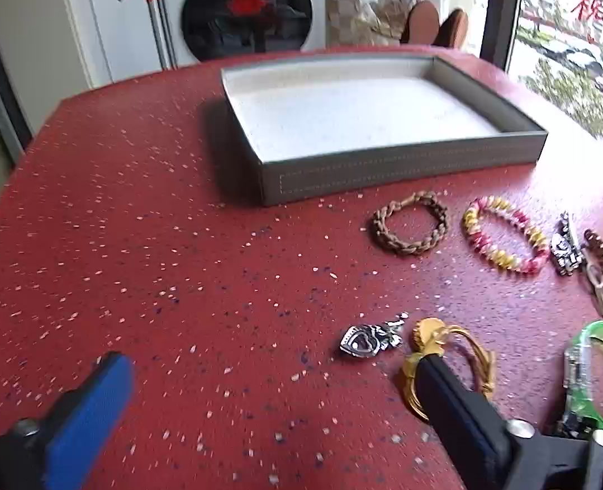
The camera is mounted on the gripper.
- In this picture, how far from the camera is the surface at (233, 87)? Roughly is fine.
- 0.36m.
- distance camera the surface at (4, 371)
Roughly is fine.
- 0.15m.
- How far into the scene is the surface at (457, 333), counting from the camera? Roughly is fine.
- 0.17m.
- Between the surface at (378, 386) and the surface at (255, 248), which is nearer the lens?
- The surface at (378, 386).
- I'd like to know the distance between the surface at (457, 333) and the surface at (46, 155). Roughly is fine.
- 0.44m.
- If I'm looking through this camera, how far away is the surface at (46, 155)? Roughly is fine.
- 0.31m.
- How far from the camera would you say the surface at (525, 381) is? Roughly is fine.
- 0.15m.
